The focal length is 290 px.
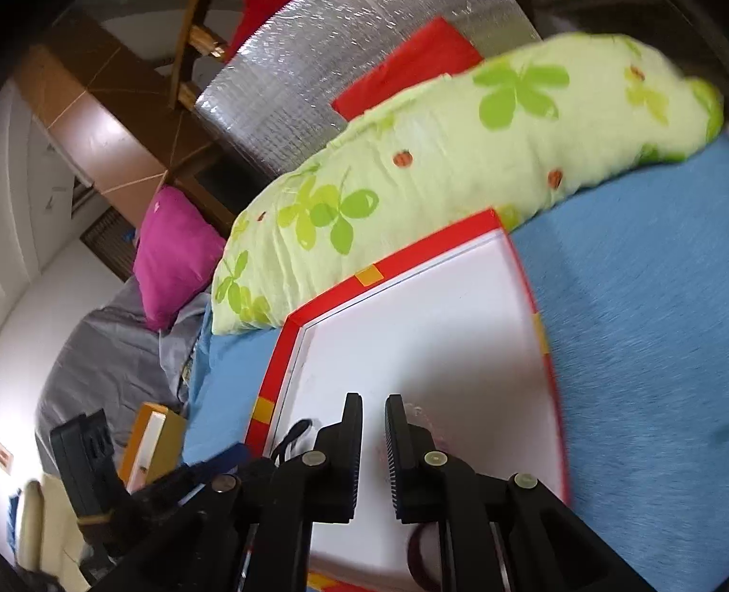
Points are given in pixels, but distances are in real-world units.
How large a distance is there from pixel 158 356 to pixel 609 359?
917 millimetres

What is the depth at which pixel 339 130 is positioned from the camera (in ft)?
2.635

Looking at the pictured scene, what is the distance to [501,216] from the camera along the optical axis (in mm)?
227

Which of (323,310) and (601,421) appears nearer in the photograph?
(601,421)

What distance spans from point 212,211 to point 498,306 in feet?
2.916

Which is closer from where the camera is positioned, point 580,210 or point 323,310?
point 580,210

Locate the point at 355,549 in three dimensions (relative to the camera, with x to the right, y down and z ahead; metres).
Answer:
(-0.007, 0.159, 0.133)

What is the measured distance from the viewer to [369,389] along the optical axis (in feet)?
0.723

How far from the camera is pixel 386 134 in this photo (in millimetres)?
281

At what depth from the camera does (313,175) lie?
35.5 cm

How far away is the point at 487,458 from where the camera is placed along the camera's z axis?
0.127m

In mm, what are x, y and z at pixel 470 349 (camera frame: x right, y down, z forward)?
(70, 34, 181)

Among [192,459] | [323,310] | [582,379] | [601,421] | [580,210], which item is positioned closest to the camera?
[601,421]

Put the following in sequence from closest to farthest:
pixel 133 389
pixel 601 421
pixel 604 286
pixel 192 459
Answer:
pixel 601 421, pixel 604 286, pixel 192 459, pixel 133 389

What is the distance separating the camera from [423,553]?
0.108 meters

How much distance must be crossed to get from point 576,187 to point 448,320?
171 millimetres

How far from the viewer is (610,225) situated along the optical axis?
162 mm

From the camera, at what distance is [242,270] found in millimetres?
399

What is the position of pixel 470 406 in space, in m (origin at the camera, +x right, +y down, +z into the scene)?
(0.062, 0.064, 0.155)

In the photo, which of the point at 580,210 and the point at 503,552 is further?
the point at 580,210

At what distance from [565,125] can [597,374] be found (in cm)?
19.1

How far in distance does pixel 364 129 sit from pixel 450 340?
51.7 centimetres

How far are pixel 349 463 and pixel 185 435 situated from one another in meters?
0.559
